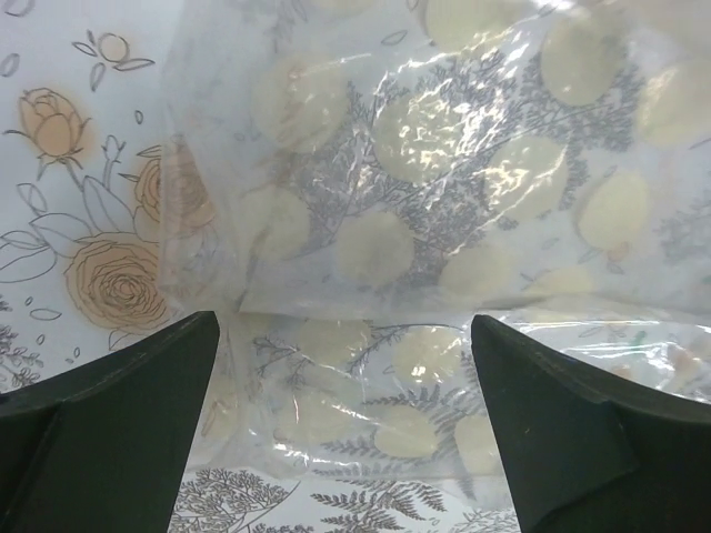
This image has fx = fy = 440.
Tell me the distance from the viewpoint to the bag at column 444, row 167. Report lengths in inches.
That's 5.9 in.
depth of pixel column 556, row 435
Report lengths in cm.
9.0 cm, roughly.
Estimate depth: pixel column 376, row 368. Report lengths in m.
About 0.186 m from the camera.
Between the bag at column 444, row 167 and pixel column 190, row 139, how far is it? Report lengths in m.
Roughly 0.084 m in a straight line.
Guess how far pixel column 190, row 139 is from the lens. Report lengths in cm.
Estimated at 13.4 cm.
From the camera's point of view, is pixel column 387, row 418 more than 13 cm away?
yes
